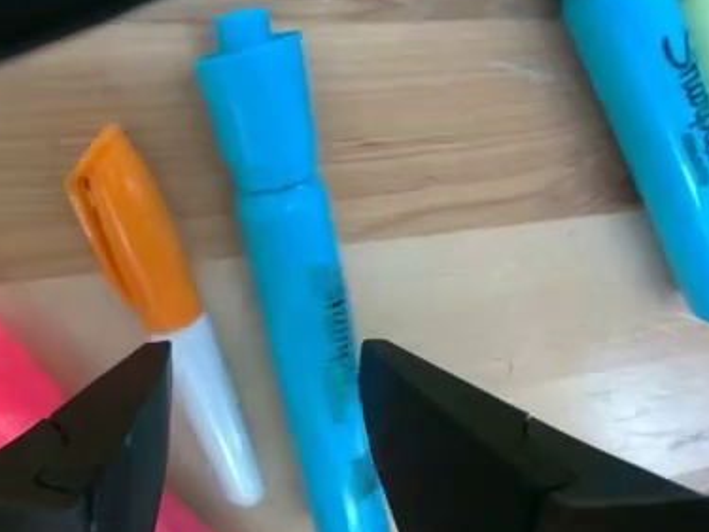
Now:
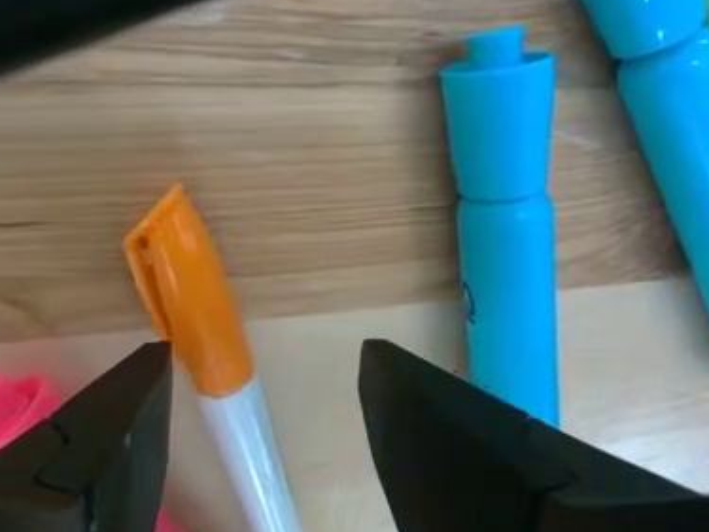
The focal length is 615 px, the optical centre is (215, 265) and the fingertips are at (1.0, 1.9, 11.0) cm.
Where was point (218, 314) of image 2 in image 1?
[164, 255]
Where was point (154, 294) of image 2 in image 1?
[100, 236]
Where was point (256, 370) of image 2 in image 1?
[204, 309]
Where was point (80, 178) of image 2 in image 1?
[16, 121]
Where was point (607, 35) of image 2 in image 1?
out of view
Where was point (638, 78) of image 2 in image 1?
[579, 5]
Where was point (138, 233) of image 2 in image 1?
[79, 175]
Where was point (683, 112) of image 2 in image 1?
[624, 38]
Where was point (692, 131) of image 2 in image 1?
[634, 57]
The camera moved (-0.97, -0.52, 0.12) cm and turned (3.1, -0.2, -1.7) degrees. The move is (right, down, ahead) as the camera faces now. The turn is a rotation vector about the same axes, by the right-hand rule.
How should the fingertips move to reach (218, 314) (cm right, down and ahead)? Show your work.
In image 1: (164, 255)
Lens distortion: small
Without the rotation = (164, 255) rotated by (-3.1, 0.2, 1.7) degrees = (166, 287)
Shift in x = 166 − 218 = -52 px
Pixels from centre = 166 − 215 = -49 px
Depth = (focal length × move right − pixels from centre × move ahead) / shift = (615 × (-0.97) − (-49) × 0.12) / (-52) = (-596.55 − (-5.88)) / (-52) = -590.67 / (-52) = 11.4 cm
Right of the camera = (x − centre x) × depth / focal length = (218 − 215) × 11.4 / 615 = 0.1 cm
Down from the camera = (y − centre y) × depth / focal length = (314 − 265) × 11.4 / 615 = 0.9 cm
Offset = (right, down, depth) − fingertips = (0.1, 0.9, 11.4) − (1.0, 1.9, 11.0) = (-0.9, -1.0, 0.4) cm
Would closing now pinch that exact spot? maybe
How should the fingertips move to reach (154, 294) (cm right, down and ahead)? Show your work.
In image 1: (100, 236)
Lens distortion: small
Without the rotation = (100, 236) rotated by (-3.1, 0.2, 1.7) degrees = (103, 266)
Shift in x = 103 − 154 = -51 px
Pixels from centre = 103 − 215 = -112 px
Depth = (focal length × move right − pixels from centre × move ahead) / shift = (615 × (-0.97) − (-112) × 0.12) / (-51) = (-596.55 − (-13.44)) / (-51) = -583.11 / (-51) = 11.4 cm
Right of the camera = (x − centre x) × depth / focal length = (154 − 215) × 11.4 / 615 = -1.1 cm
Down from the camera = (y − centre y) × depth / focal length = (294 − 265) × 11.4 / 615 = 0.5 cm
Offset = (right, down, depth) − fingertips = (-1.1, 0.5, 11.4) − (1.0, 1.9, 11.0) = (-2.1, -1.4, 0.4) cm
Would closing now pinch that exact spot? maybe
